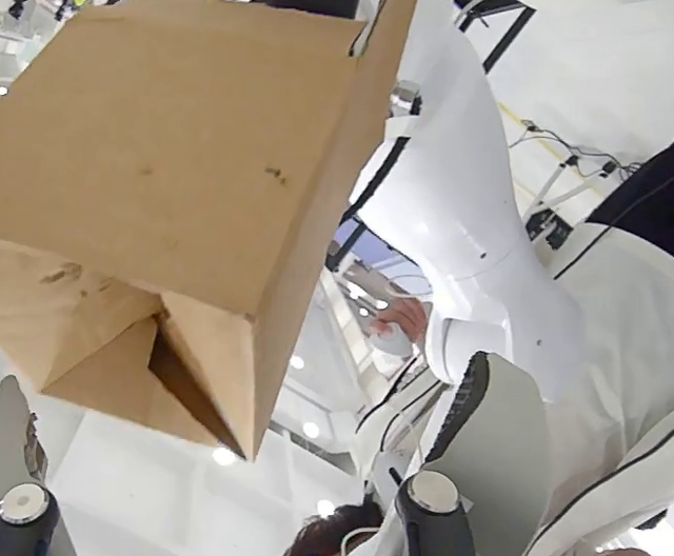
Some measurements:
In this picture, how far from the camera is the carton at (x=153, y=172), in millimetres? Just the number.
101
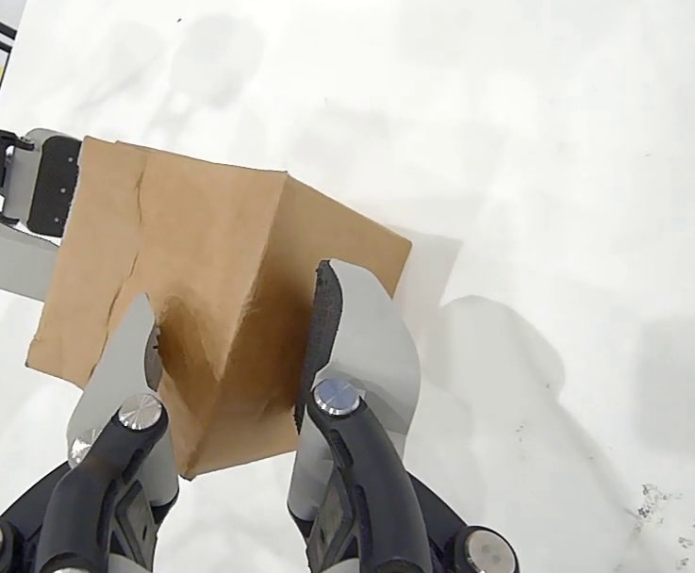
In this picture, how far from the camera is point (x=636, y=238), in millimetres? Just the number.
141
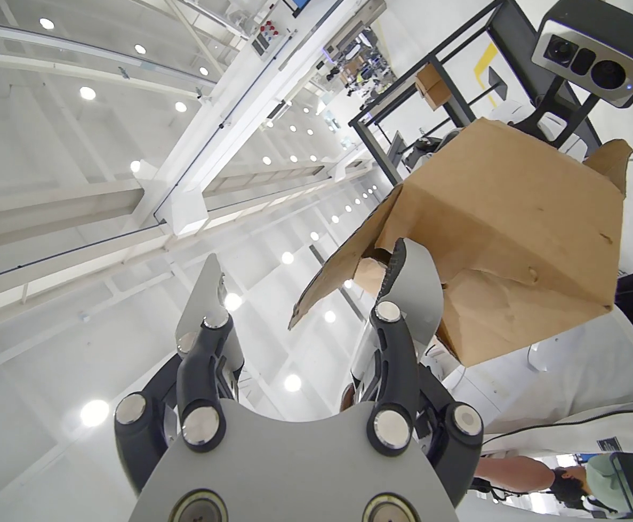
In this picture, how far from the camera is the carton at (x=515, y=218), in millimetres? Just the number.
95
